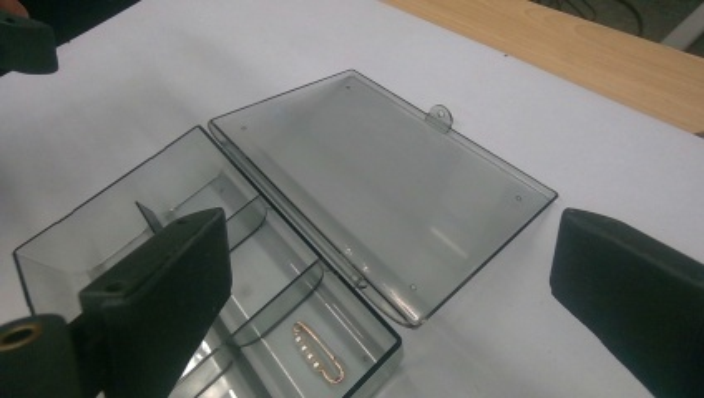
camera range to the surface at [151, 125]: 12.2 inches
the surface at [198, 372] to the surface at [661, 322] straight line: 7.9 inches
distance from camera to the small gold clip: 7.4 inches
